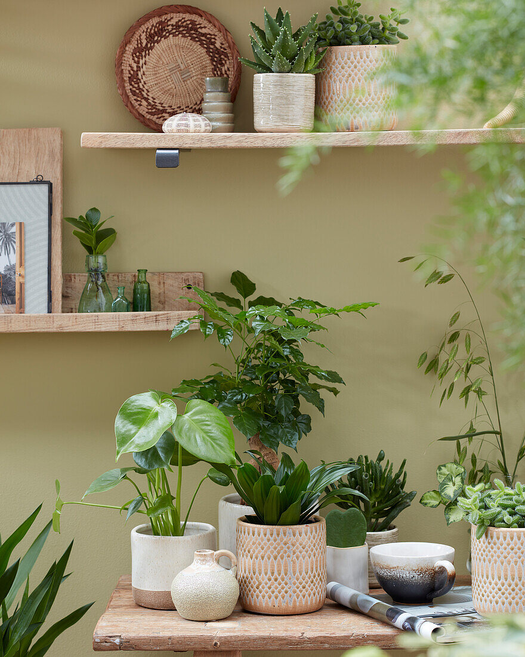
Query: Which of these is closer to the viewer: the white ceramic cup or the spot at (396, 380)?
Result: The white ceramic cup.
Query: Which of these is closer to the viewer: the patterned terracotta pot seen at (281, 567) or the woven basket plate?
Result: The patterned terracotta pot.
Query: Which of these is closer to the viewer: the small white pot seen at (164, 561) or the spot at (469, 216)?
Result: The spot at (469, 216).
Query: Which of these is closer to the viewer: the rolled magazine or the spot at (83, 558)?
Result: The rolled magazine.
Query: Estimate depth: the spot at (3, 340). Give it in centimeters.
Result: 196 centimeters.
